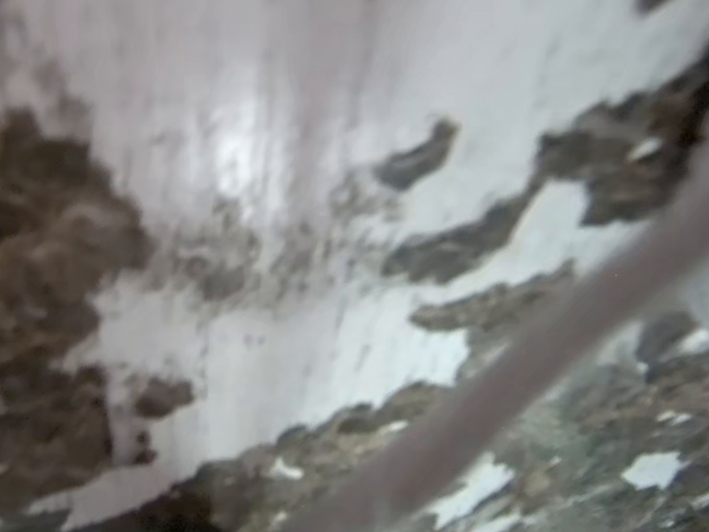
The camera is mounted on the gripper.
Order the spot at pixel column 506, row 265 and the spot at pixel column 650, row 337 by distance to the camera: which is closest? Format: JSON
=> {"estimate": "spot at pixel column 506, row 265"}
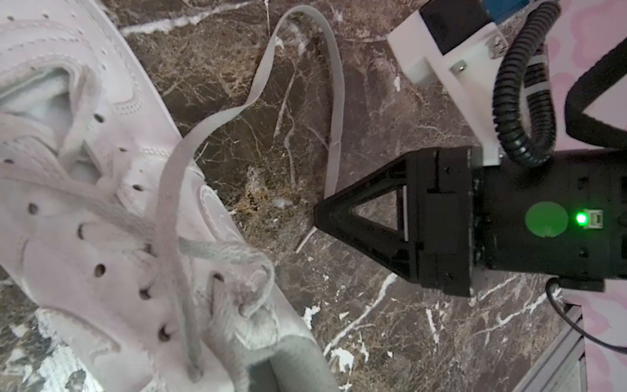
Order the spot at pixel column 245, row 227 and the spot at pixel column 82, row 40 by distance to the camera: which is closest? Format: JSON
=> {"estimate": "spot at pixel column 82, row 40"}
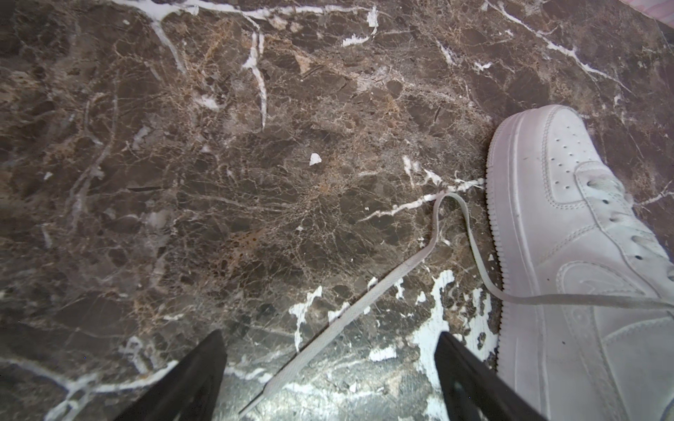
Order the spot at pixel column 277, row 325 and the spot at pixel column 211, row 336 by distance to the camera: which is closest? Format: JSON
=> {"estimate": "spot at pixel column 211, row 336"}
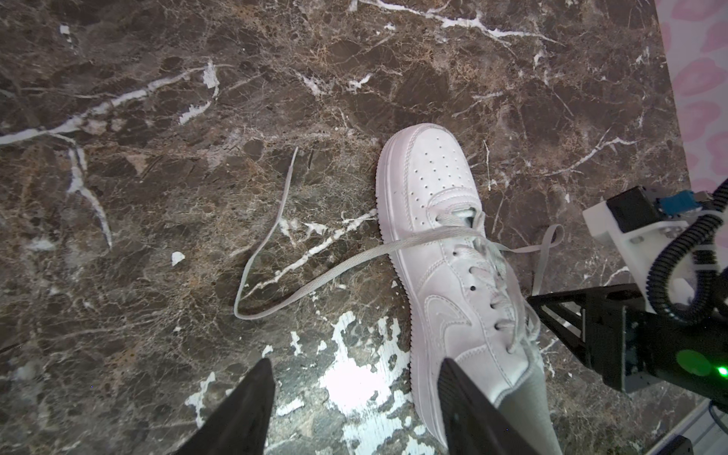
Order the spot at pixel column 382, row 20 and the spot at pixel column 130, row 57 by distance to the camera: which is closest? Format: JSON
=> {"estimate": "spot at pixel column 130, row 57"}
